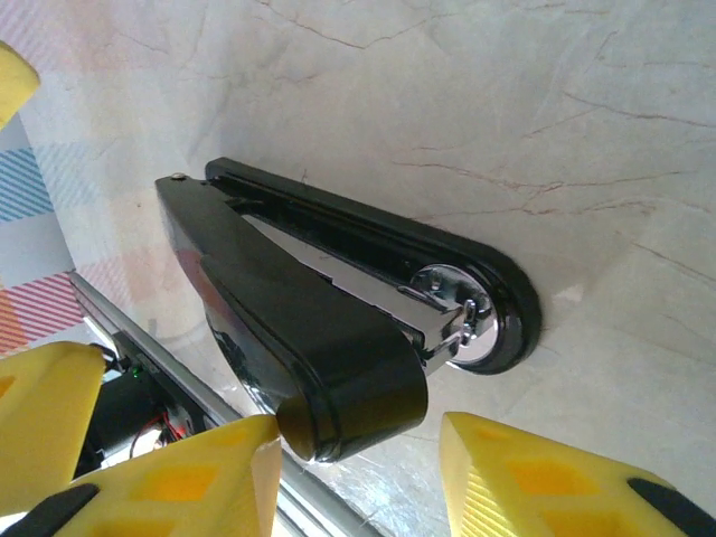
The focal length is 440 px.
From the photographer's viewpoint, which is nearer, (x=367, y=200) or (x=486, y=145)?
(x=486, y=145)

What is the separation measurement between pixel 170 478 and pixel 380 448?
0.418ft

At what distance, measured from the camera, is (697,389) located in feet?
0.293

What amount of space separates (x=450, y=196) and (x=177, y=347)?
29.9 centimetres

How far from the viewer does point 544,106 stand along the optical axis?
0.303 feet

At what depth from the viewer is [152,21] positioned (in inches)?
7.94

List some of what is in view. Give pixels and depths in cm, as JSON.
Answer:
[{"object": "glossy black plastic stapler", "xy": [303, 337], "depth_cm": 8.6}, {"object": "chrome metal anvil", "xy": [464, 324], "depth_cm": 11.6}]

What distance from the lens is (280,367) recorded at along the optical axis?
3.26 inches

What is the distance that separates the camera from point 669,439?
97mm

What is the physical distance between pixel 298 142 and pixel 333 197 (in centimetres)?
2.5

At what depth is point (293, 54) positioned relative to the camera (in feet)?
0.465

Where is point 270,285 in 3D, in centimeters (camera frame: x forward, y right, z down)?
(10.4, -2.0, 0.4)

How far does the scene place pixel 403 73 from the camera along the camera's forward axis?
0.376 ft

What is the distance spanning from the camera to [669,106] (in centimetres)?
7.7

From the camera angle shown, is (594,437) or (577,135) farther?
(594,437)

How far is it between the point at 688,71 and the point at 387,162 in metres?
0.072

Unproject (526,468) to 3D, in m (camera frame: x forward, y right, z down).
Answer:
(0.069, 0.028, 0.032)

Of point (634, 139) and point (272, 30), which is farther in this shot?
point (272, 30)
